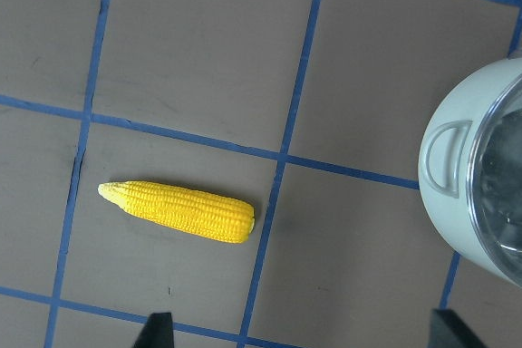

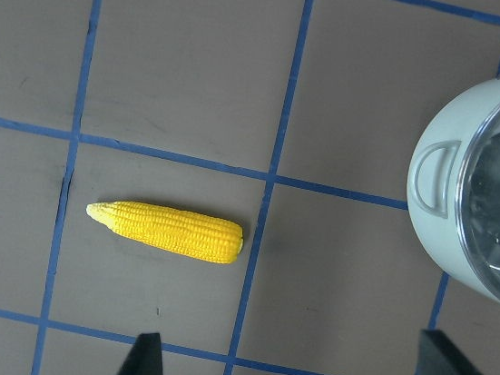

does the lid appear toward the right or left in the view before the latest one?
right
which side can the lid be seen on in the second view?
right
